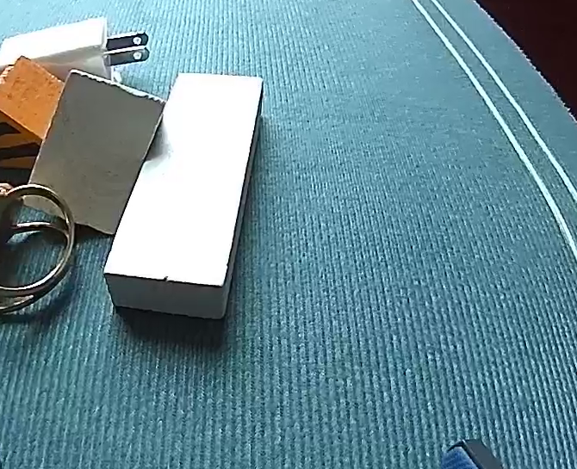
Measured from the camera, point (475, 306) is 14.2 cm away.
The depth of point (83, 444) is 10.6 cm.
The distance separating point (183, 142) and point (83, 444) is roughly 8.9 cm.
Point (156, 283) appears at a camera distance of 12.3 cm.
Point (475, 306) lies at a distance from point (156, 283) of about 8.7 cm.
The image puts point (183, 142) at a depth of 15.3 cm.
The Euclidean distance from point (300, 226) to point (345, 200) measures 1.9 cm.
